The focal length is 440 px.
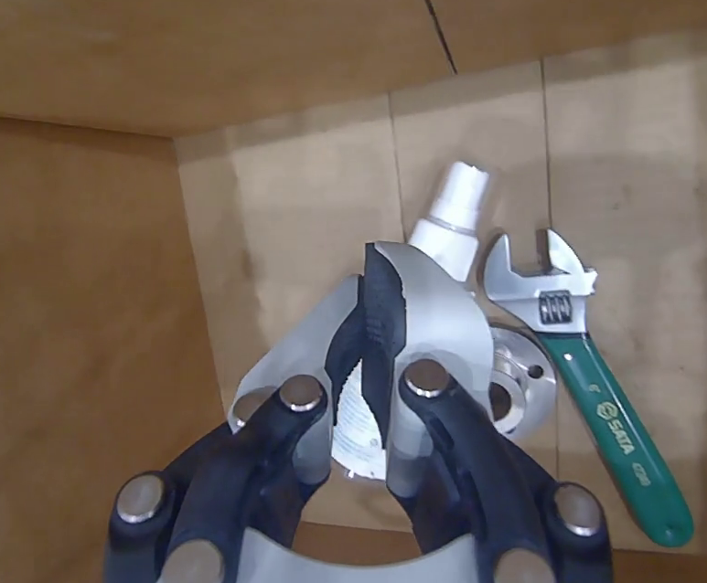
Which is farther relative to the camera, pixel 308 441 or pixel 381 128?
pixel 381 128

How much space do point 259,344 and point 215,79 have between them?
13.1cm

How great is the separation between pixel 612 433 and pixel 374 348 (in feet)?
0.41

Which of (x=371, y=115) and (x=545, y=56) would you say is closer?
(x=545, y=56)

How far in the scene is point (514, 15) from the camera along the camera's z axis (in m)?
0.12

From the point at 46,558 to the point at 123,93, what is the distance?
16.4cm

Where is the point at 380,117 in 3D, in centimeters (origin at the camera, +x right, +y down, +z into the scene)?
(1.1, -7.3, 18.3)

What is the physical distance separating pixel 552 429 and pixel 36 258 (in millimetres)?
217

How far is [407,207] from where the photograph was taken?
0.19 meters

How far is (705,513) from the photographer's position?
17.5 cm

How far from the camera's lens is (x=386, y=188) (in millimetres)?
189

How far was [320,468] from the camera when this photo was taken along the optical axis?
8.9cm

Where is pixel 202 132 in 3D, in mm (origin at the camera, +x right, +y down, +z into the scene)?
(-74, -76, 211)

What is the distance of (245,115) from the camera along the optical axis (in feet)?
0.63

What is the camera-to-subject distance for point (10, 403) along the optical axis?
14.8 cm

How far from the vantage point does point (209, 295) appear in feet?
0.76

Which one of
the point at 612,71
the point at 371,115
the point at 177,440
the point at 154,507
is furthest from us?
the point at 177,440

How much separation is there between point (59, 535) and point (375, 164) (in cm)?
18.6

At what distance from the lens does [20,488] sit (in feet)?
0.49

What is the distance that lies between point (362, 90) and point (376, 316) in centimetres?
10.4

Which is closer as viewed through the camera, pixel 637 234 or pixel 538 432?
pixel 637 234

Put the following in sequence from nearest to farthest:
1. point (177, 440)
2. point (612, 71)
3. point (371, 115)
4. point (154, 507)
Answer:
point (154, 507), point (612, 71), point (371, 115), point (177, 440)

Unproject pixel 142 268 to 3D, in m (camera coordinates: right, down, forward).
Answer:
(-0.096, -0.010, 0.201)
